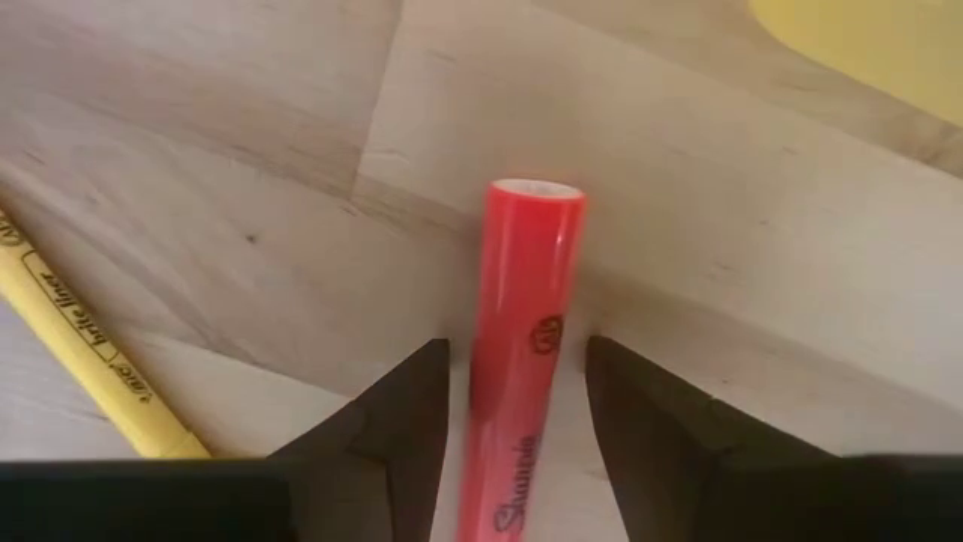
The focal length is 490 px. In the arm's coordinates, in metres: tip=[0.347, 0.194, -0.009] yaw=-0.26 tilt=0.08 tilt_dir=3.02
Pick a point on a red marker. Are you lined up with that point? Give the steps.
Red marker: at (527, 286)
Going straight down, the gripper lands at: (525, 357)
Offset right in the picture ≈ -0.001 m
Offset up in the picture ≈ 0.023 m
Picture right, in the arm's axes = (cos(yaw), sin(yaw)) = (cos(-0.26), sin(-0.26)) = (0.966, -0.257)
Picture up, in the arm's axes = (-sin(yaw), cos(yaw)) = (0.257, 0.966)
Move = offset right * picture right + offset up * picture up = -0.001 * (0.966, -0.257) + 0.023 * (0.257, 0.966) = (0.005, 0.022) m
Target = tip + move = (0.347, 0.194) + (0.005, 0.022) = (0.352, 0.216) m
Distance to move = sqrt(0.005^2 + 0.022^2) = 0.023 m
Lined up (within 0.02 m)? 0.023 >= 0.02, so no
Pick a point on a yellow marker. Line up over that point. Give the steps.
Yellow marker: at (83, 339)
Going straight down, the gripper lands at: (525, 357)
Offset right in the picture ≈ -0.098 m
Offset up in the picture ≈ 0.005 m
Picture right, in the arm's axes = (cos(yaw), sin(yaw)) = (cos(-0.26), sin(-0.26)) = (0.966, -0.257)
Picture up, in the arm's axes = (-sin(yaw), cos(yaw)) = (0.257, 0.966)
Move = offset right * picture right + offset up * picture up = -0.098 * (0.966, -0.257) + 0.005 * (0.257, 0.966) = (-0.093, 0.030) m
Target = tip + move = (0.347, 0.194) + (-0.093, 0.030) = (0.254, 0.224) m
Distance to move = sqrt((-0.093)^2 + 0.030^2) = 0.098 m
Already lined up (within 0.02 m)? 0.098 >= 0.02, so no
